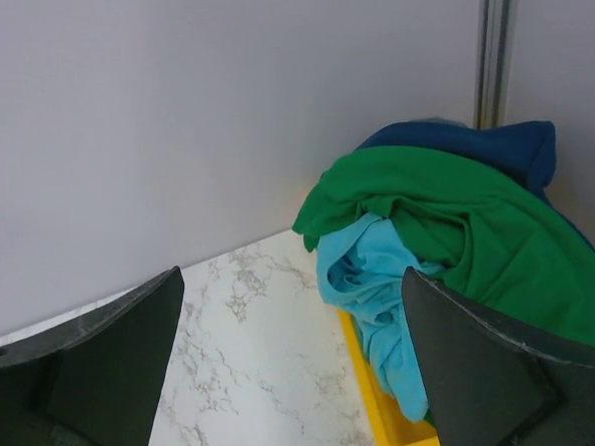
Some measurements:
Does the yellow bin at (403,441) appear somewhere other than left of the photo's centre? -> yes
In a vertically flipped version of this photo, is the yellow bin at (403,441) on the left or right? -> right
